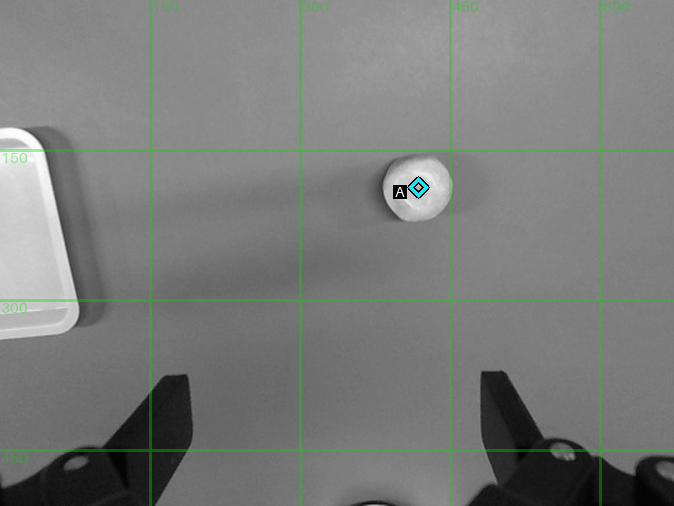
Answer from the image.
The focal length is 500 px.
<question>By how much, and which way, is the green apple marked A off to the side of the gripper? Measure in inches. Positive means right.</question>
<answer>+2.8</answer>
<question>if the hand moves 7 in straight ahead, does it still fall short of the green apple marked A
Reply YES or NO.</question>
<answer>YES</answer>
